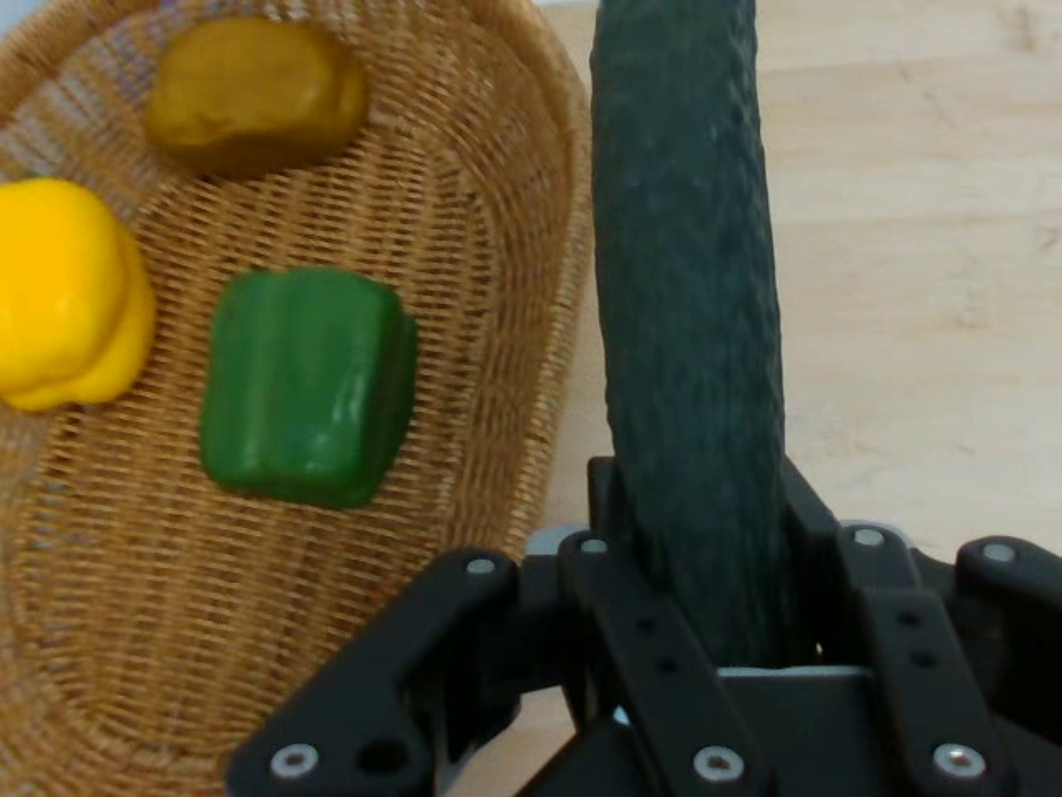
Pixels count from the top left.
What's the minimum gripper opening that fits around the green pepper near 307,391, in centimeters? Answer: 7.4 cm.
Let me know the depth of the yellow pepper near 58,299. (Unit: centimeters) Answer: 34.8 cm.
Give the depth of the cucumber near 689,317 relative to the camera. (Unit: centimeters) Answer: 15.2 cm.
